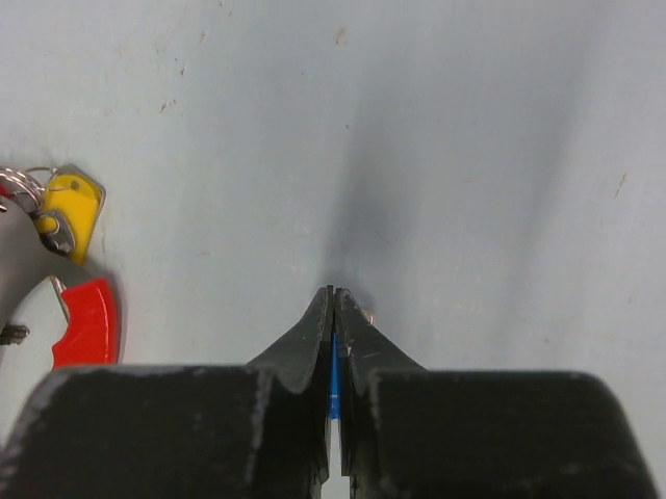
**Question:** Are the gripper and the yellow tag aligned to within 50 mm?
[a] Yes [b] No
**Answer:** [b] No

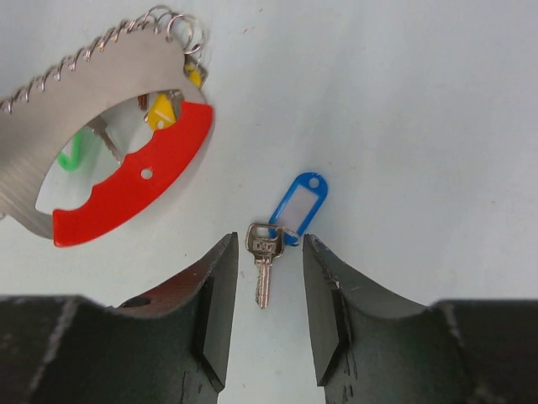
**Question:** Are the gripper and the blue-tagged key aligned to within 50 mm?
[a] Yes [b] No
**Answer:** [a] Yes

